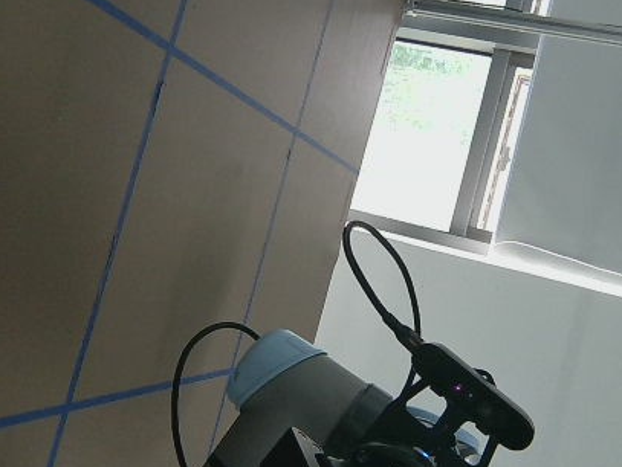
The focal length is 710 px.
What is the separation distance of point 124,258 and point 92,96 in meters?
0.196

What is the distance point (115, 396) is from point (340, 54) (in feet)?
2.253

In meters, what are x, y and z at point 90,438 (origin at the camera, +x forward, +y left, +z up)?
(0.827, 0.246, -0.231)

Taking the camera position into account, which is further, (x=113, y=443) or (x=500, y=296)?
(x=500, y=296)

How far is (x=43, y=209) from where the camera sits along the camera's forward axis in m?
0.657

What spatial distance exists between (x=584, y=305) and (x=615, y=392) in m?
0.302

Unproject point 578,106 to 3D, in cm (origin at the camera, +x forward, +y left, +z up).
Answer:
(243.2, -94.3, 45.0)

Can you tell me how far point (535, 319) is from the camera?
7.995 feet

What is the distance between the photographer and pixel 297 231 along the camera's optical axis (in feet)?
4.101

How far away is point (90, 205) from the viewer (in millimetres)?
717

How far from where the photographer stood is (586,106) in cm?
242.3

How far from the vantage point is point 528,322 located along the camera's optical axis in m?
2.445

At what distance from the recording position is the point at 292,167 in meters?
1.163

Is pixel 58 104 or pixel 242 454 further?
pixel 58 104

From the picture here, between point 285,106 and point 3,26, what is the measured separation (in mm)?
549

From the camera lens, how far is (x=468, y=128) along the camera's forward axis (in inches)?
112.04

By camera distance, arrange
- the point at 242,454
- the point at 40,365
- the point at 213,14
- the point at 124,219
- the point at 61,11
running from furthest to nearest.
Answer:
1. the point at 213,14
2. the point at 124,219
3. the point at 40,365
4. the point at 61,11
5. the point at 242,454

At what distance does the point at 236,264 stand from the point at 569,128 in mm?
1769

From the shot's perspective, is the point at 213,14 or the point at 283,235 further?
the point at 283,235

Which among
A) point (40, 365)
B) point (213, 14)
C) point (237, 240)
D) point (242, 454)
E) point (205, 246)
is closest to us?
point (242, 454)

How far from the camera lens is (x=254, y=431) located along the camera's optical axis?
0.559 metres

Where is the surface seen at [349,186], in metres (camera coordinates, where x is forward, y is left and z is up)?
(1.460, -0.079, 0.096)

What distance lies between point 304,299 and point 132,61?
75.6 cm
